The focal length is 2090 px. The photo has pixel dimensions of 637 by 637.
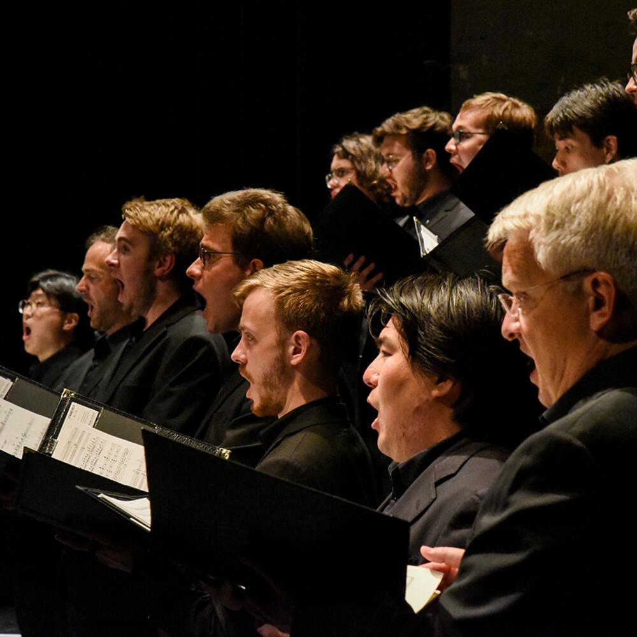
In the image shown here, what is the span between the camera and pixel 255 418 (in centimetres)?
536

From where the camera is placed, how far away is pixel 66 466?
4.53m

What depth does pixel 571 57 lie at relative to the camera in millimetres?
8297

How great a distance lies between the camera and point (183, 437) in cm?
461

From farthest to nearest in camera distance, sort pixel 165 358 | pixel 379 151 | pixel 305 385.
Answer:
pixel 379 151 → pixel 165 358 → pixel 305 385

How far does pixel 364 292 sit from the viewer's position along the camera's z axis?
636cm

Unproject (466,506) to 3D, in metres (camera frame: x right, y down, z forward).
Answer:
(0.25, 0.32, 3.53)

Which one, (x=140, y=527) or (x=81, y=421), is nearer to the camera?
(x=140, y=527)

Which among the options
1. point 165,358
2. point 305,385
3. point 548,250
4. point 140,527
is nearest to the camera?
point 548,250

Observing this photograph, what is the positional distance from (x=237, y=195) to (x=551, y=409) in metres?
3.75

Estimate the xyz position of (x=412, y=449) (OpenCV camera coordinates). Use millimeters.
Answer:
(180, 251, 4004)

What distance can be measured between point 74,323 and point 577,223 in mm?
7779

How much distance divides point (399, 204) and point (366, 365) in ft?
4.83

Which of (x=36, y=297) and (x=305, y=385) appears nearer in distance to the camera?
(x=305, y=385)

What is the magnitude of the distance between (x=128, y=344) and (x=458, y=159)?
4.39 feet

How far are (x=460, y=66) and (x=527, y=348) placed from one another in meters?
5.74

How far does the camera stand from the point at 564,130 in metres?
6.15

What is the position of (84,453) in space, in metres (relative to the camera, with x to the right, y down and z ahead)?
(-0.55, 0.32, 4.92)

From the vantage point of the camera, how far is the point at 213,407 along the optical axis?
234 inches

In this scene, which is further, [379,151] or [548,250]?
[379,151]

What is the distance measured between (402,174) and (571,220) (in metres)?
5.13

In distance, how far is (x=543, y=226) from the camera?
2.85 m

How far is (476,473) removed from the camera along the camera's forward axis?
12.0 ft
